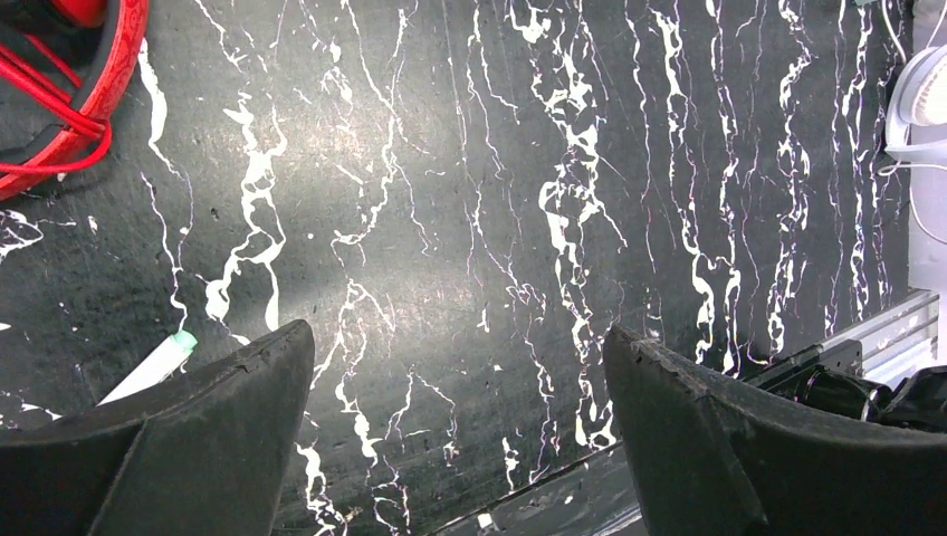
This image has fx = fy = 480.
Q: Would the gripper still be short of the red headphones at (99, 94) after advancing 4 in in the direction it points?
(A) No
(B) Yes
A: A
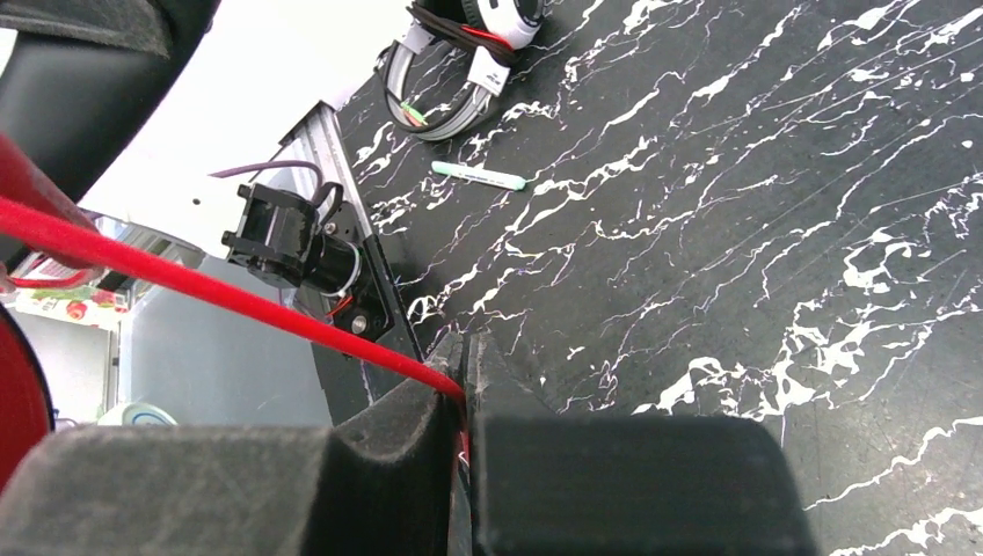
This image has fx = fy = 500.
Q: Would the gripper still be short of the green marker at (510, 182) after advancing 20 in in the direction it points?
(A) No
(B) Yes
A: A
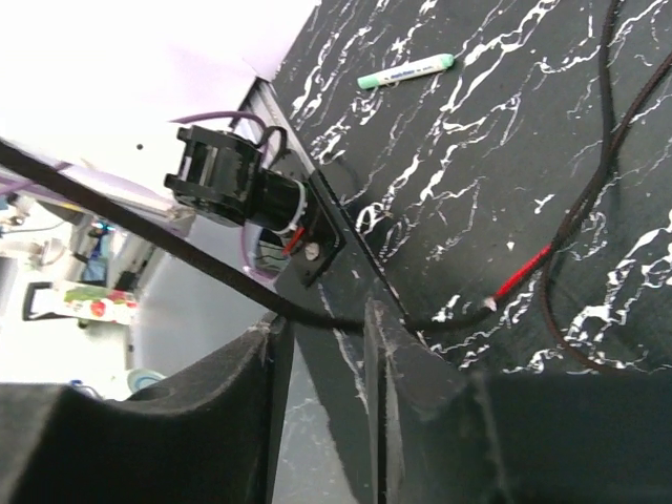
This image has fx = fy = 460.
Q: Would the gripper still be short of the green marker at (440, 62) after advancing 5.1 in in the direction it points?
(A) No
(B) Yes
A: B
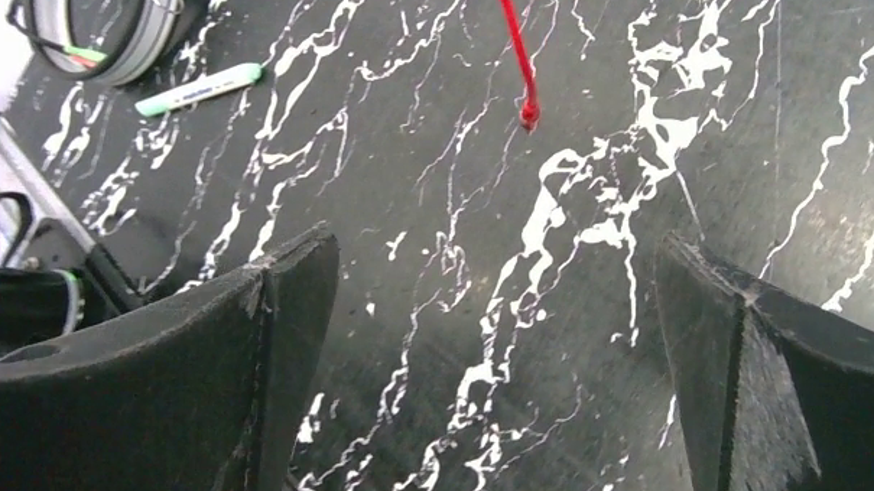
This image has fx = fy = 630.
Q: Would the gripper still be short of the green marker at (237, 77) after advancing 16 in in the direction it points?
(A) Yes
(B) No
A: B
